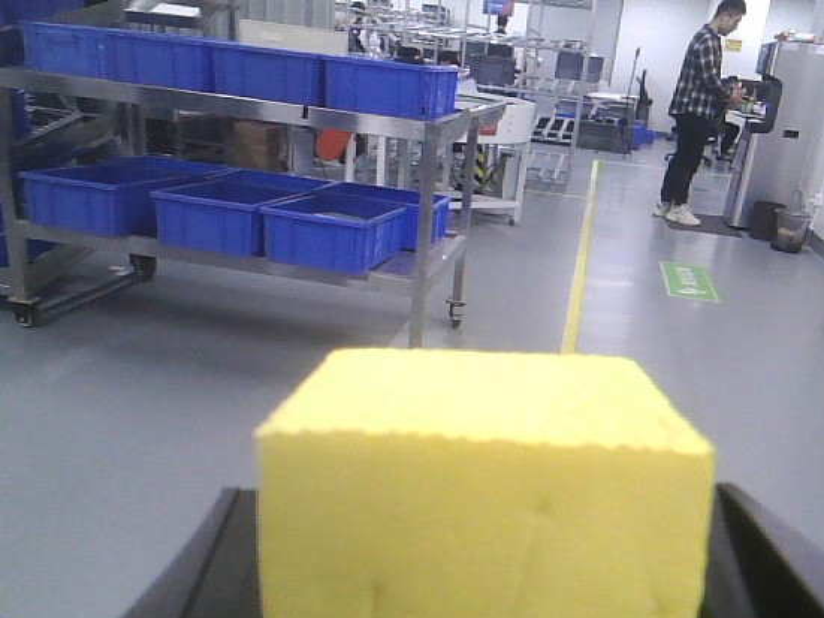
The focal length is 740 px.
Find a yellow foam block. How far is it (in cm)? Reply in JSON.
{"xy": [486, 539], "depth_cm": 7.6}
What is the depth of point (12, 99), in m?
2.584
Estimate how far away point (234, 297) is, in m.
3.216
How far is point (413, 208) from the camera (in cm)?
262.0
